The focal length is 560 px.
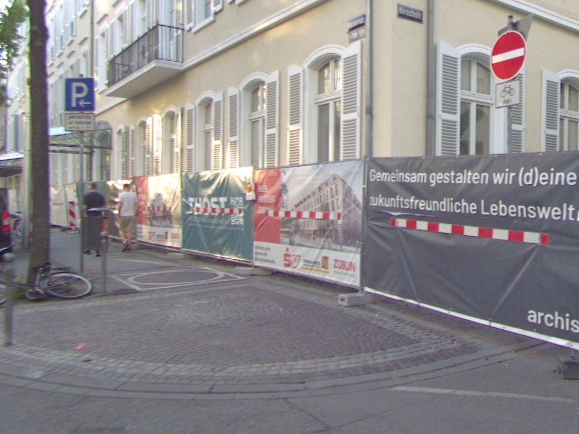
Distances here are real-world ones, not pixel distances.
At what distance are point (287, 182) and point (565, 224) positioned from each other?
541 centimetres

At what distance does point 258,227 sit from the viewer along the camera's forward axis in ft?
34.7

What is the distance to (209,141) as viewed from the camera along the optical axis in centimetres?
1484

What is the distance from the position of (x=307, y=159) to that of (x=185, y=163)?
6104 mm

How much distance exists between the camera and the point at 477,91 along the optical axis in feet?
30.5

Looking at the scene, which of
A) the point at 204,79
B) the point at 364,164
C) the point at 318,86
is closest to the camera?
the point at 364,164

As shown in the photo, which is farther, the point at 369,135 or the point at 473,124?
the point at 473,124

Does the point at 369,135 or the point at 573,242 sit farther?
the point at 369,135

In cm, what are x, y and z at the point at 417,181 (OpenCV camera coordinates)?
(158, -42, 670)

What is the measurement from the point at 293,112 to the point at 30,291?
16.9ft

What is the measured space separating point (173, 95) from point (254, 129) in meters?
4.70

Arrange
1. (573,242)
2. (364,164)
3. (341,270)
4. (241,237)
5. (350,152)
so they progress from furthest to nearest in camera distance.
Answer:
(241,237) > (350,152) > (341,270) > (364,164) > (573,242)

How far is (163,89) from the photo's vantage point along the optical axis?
16.9 metres

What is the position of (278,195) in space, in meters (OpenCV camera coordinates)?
(-0.18, -0.38, 9.94)

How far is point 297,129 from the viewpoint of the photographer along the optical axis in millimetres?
10382

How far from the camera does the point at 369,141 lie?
331 inches

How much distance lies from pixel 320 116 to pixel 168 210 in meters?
5.68

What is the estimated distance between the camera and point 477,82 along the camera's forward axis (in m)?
9.31

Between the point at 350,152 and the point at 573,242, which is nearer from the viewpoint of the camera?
the point at 573,242

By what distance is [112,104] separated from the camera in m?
21.8

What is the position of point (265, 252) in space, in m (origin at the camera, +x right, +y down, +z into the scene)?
(-0.41, 0.63, 10.35)

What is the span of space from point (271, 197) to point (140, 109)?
1032cm

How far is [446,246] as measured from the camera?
629cm
